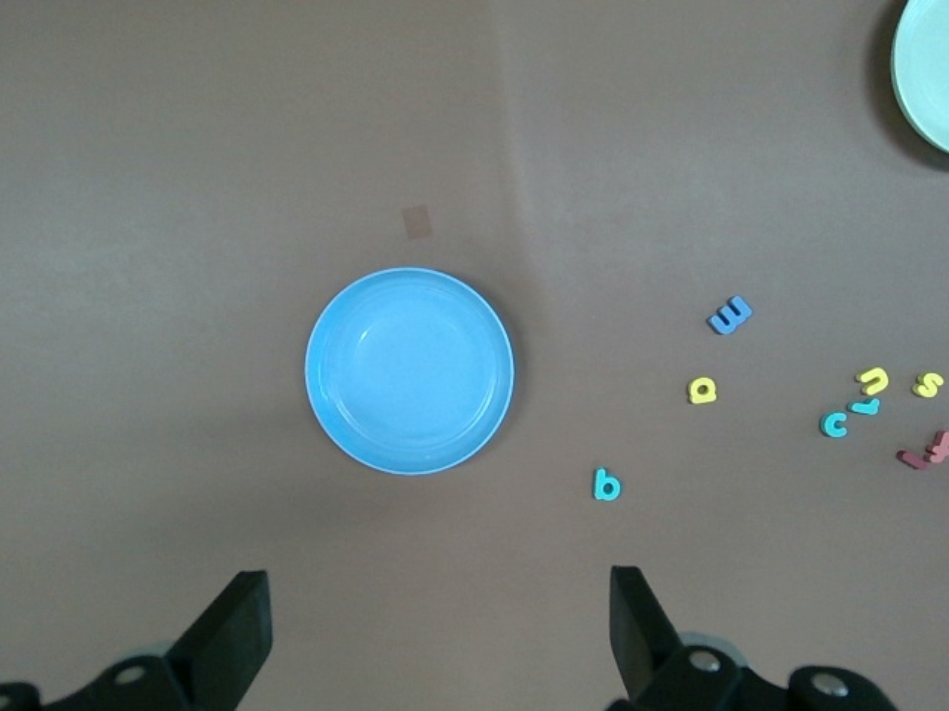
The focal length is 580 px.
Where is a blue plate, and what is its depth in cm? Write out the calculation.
Pixel: (409, 359)
Edge pixels: (306, 371), (513, 371)
Span in pixels = 513 − 306 = 207 px
Physical span ≈ 19.6 cm
Distance from the camera = focal length × physical span / span in pixels = 580 × 19.6 / 207 = 54.9 cm
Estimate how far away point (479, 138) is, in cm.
54.1
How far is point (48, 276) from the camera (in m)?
0.56
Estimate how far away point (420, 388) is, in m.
0.56
